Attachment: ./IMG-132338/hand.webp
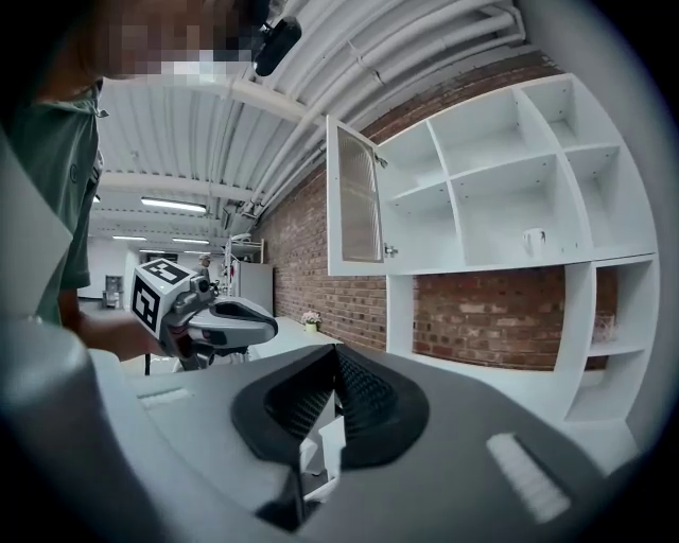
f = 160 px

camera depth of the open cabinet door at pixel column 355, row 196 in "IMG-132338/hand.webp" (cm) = 54.4
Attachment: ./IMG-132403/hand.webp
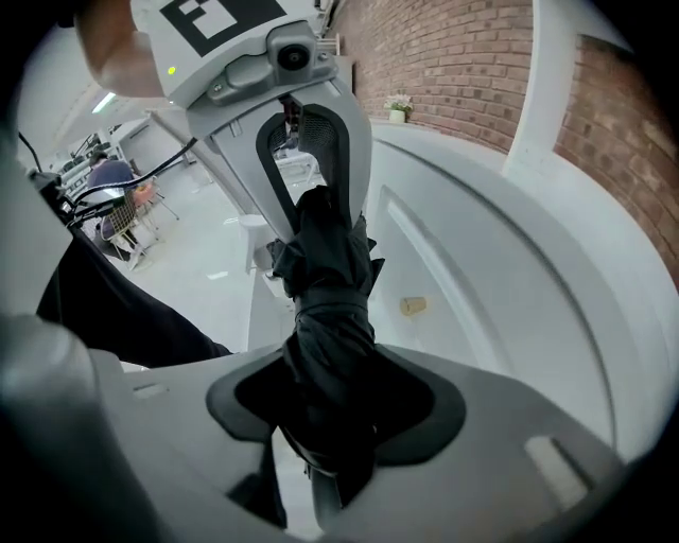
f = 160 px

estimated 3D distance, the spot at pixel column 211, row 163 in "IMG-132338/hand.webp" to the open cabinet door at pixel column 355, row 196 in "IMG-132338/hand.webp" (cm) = 230.4
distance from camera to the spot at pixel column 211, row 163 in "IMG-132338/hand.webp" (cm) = 158.1
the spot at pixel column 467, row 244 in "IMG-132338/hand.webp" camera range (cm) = 49.4
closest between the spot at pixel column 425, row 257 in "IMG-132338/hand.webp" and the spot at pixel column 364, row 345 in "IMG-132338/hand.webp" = spot at pixel column 425, row 257 in "IMG-132338/hand.webp"
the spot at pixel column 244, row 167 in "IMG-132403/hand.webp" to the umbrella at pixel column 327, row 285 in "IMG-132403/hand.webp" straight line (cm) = 10.1
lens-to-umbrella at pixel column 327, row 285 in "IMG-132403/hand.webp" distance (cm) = 10.8
